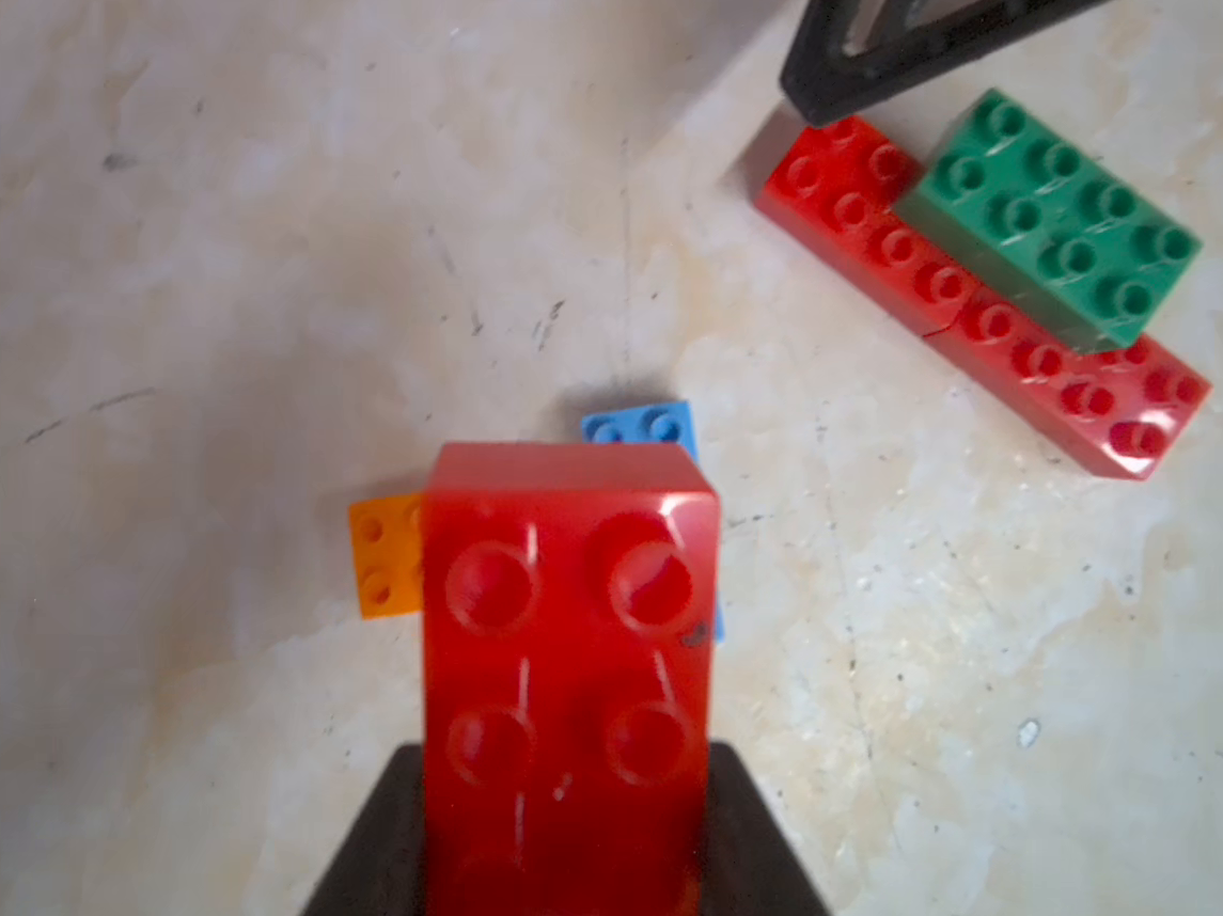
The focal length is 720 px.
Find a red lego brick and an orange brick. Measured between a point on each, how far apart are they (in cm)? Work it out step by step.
Red lego brick: pixel (568, 634), depth ≈ 7.3 cm
Orange brick: pixel (387, 557), depth ≈ 20.5 cm
Offset across the image ≈ 5.4 cm
Depth offset = 20.5 − 7.3 = 13.2 cm
Straight-line distance = √(offset across the image² + depth offset²) = √(5.4² + 13.2²) = 14.3 cm
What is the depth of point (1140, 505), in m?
0.21
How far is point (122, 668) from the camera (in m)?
0.23
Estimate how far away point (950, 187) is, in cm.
18.3
